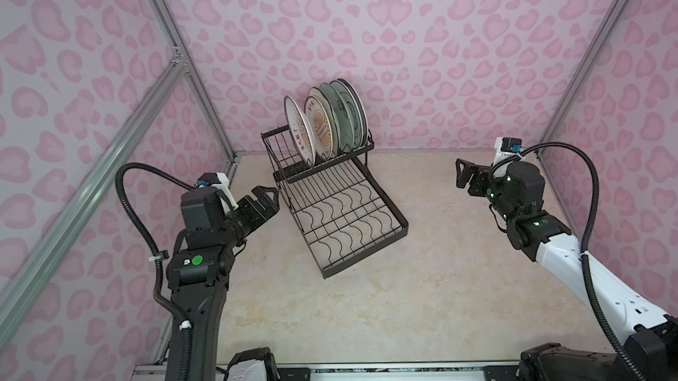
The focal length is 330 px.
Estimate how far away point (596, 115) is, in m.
0.983
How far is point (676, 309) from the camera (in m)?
0.736
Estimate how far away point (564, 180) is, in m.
1.148
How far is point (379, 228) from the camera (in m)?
0.999
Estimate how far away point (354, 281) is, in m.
0.916
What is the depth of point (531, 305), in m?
0.870
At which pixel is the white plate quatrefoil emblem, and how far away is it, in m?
(358, 139), 0.884 m
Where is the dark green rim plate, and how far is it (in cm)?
(365, 128), 85.6 cm
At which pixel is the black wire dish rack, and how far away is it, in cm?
(352, 215), 103.5 cm
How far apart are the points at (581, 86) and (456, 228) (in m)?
0.590
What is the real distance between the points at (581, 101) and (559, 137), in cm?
16.0
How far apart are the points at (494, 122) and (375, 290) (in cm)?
72.4
